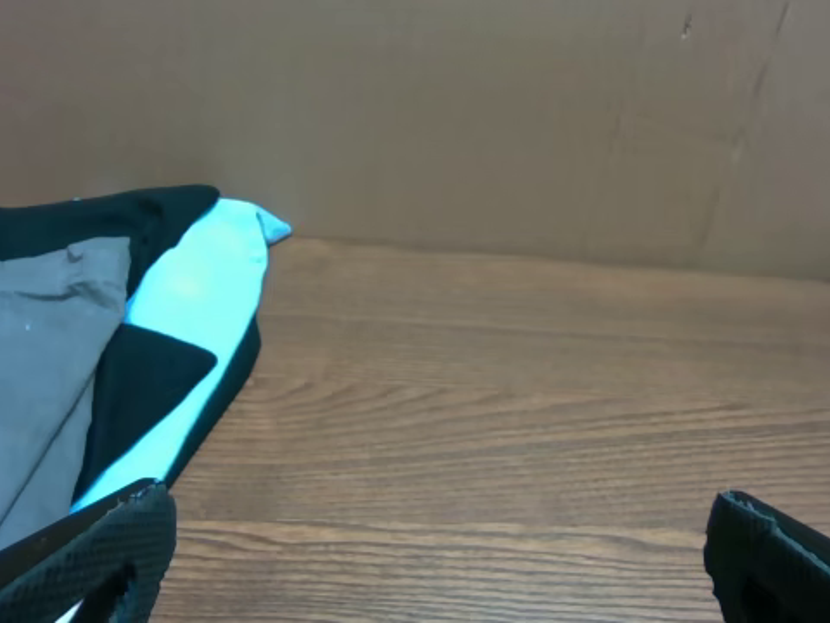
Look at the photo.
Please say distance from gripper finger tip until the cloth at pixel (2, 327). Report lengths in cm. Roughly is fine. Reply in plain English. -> I estimate 36 centimeters.
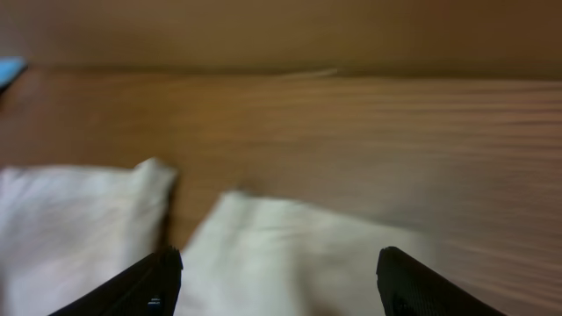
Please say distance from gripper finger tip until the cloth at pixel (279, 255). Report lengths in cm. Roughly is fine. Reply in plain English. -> I estimate 15 centimeters.
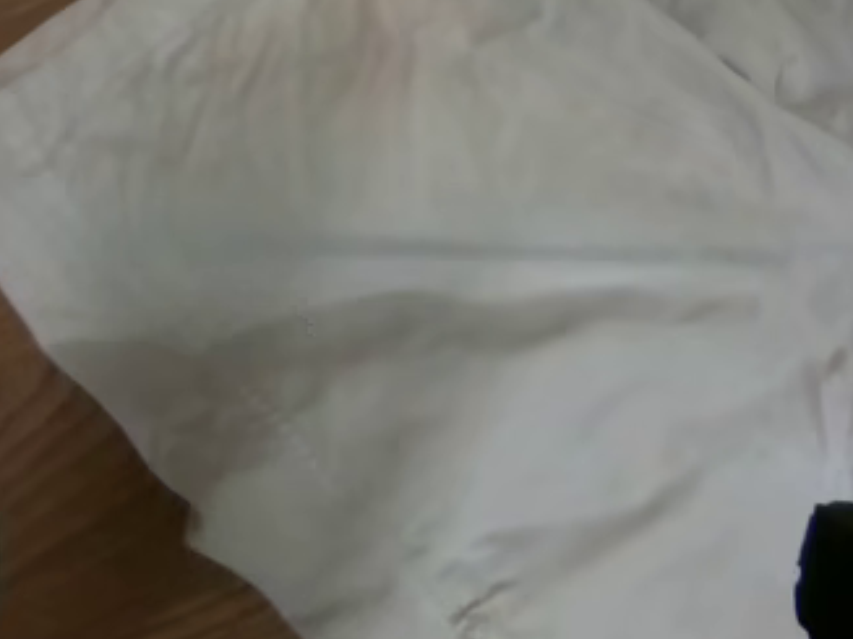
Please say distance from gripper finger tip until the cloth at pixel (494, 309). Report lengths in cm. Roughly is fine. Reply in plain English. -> I estimate 27 centimeters.
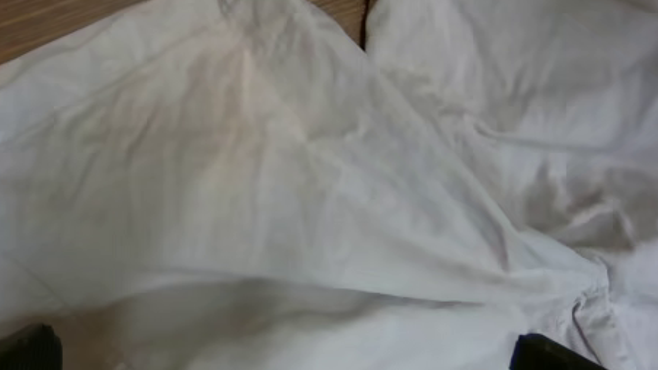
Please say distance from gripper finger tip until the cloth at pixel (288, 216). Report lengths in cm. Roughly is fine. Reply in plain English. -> I estimate 19 centimeters.
